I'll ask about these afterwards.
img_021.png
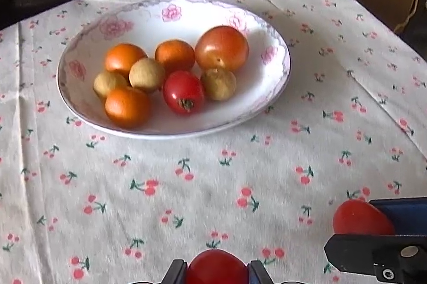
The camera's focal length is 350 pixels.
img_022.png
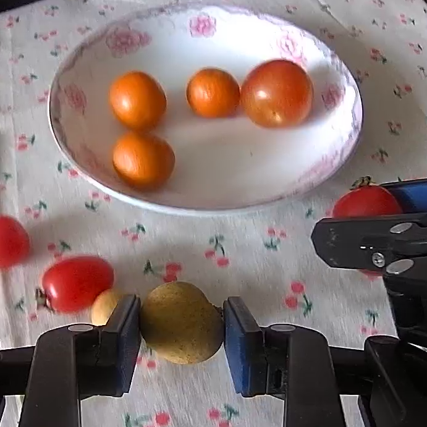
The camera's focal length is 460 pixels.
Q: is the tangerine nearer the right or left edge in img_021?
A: left
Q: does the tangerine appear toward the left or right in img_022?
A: left
